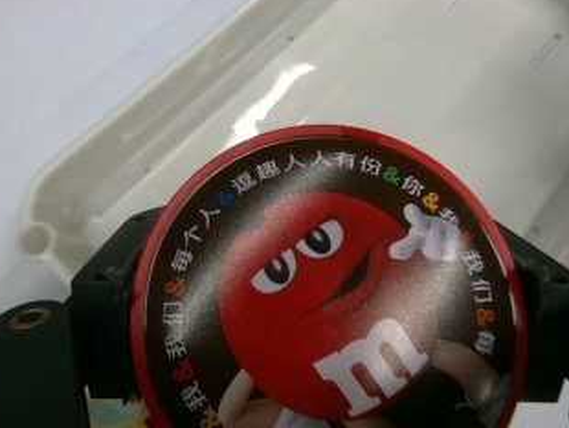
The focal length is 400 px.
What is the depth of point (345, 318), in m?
0.068
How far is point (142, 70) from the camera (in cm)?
23.6
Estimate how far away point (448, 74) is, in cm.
24.0
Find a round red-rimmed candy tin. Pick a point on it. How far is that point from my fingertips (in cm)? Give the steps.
Where the fingertips would meet: at (305, 234), depth: about 11.4 cm
Round red-rimmed candy tin: at (327, 305), depth: about 6.8 cm
Forward = object depth - fingertip depth = 6.8 - 11.4 = -4.6 cm
Right of the fingertips: about 0.0 cm
Down from the fingertips: about 0.9 cm
Straight-line distance = sqrt(forward^2 + right^2 + down^2) = sqrt((-4.6)^2 + 0.0^2 + 0.9^2) = 4.7 cm
